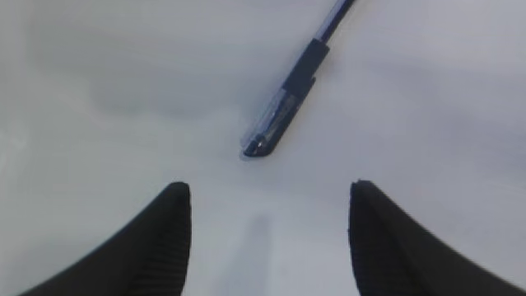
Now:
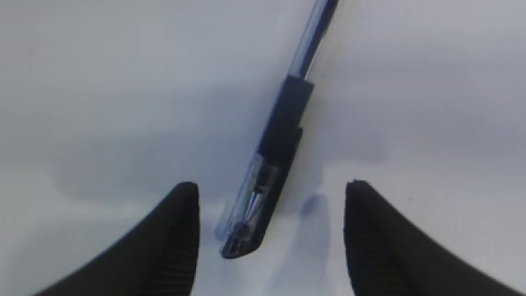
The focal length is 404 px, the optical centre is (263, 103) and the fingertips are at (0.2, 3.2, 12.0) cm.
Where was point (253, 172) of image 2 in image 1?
[277, 100]
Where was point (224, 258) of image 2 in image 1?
[244, 156]
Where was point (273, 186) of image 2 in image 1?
[288, 113]
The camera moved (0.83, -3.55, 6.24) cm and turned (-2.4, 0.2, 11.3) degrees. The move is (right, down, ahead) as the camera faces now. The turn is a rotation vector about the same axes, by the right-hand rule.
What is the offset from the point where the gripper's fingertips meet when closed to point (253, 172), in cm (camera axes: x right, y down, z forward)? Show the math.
Same point in image 1: (277, 100)
Lens distortion: small
Without the rotation = (277, 100) rotated by (2.4, -0.2, -11.3) degrees = (273, 81)
Disparity in y = 81 - 172 = -91 px
Pixels from centre = 81 - 103 = -22 px
Depth = (focal length * move down - pixels from centre * move ahead) / disparity = (404 * (-3.55) - (-22) * 6.24) / (-91) = (-1434.2 - (-137.28)) / (-91) = -1296.92 / (-91) = 14.3 cm
Right of the camera = (x - centre x) * depth / focal length = (253 - 263) * 14.3 / 404 = -0.4 cm
Down from the camera = (y - centre y) * depth / focal length = (172 - 103) * 14.3 / 404 = 2.4 cm
From the fingertips = (right, down, depth) - fingertips = (-0.4, 2.4, 14.3) - (0.2, 3.2, 12.0) = (-0.6, -0.8, 2.3) cm
Would the fingertips close on that exact spot? no
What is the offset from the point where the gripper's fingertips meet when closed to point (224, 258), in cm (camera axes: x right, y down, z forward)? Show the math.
Same point in image 1: (244, 156)
Lens distortion: small
Without the rotation = (244, 156) rotated by (2.4, -0.2, -11.3) degrees = (252, 142)
Disparity in y = 142 - 258 = -116 px
Pixels from centre = 142 - 103 = 39 px
Depth = (focal length * move down - pixels from centre * move ahead) / disparity = (404 * (-3.55) - 39 * 6.24) / (-116) = (-1434.2 - 243.36) / (-116) = -1677.56 / (-116) = 14.5 cm
Right of the camera = (x - centre x) * depth / focal length = (224 - 263) * 14.5 / 404 = -1.4 cm
Down from the camera = (y - centre y) * depth / focal length = (258 - 103) * 14.5 / 404 = 5.6 cm
From the fingertips = (right, down, depth) - fingertips = (-1.4, 5.6, 14.5) - (0.2, 3.2, 12.0) = (-1.6, 2.4, 2.5) cm
Would the fingertips close on that exact spot? no
